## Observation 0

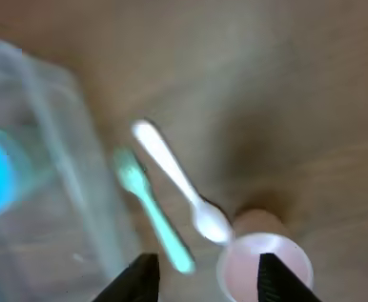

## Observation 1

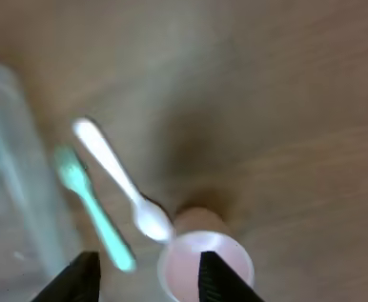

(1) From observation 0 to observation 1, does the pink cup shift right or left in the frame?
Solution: Left
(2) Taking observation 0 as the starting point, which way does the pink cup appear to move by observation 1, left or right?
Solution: Left
